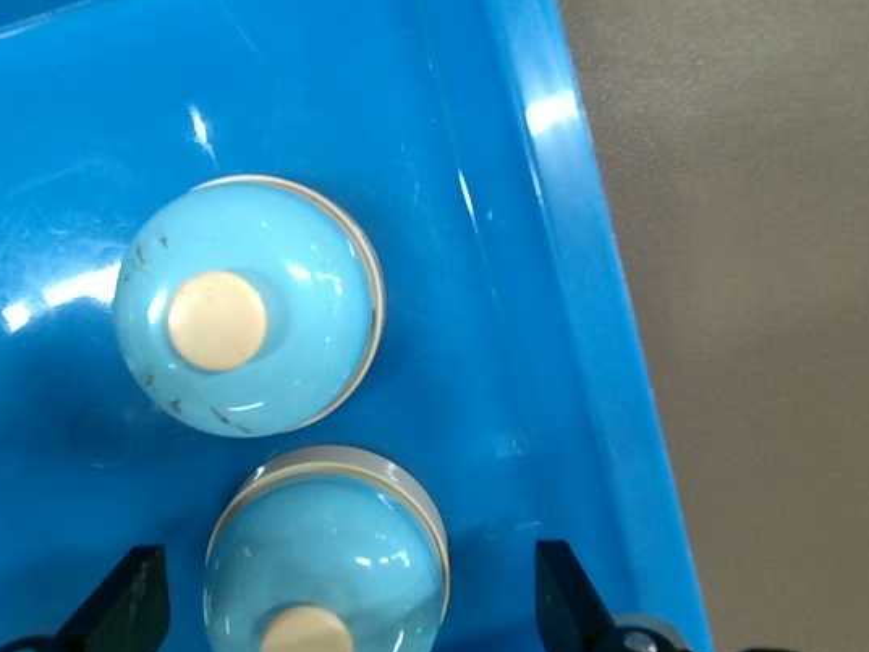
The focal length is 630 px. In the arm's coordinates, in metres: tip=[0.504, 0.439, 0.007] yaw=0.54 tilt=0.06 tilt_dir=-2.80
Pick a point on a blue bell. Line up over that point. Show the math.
Blue bell: at (326, 573)
Where the gripper would land: (351, 554)
Gap right in the image ≈ -0.002 m
Gap up in the image ≈ 0.010 m (measured parallel to the ground, though from here the point appears below the landing spot)
Image right, in the arm's axes = (cos(yaw), sin(yaw)) = (cos(0.54), sin(0.54)) = (0.858, 0.514)
Image up, in the arm's axes = (-sin(yaw), cos(yaw)) = (-0.514, 0.858)
Move = gap right × image right + gap up × image up = -0.002 × (0.858, 0.514) + 0.010 × (-0.514, 0.858) = (-0.007, 0.008) m
Target = tip + move = (0.504, 0.439) + (-0.007, 0.008) = (0.497, 0.447) m
Distance to move = √((-0.007)² + 0.008²) = 0.011 m
Lined up to begin with (within 0.02 m)? 0.011 < 0.02, so yes
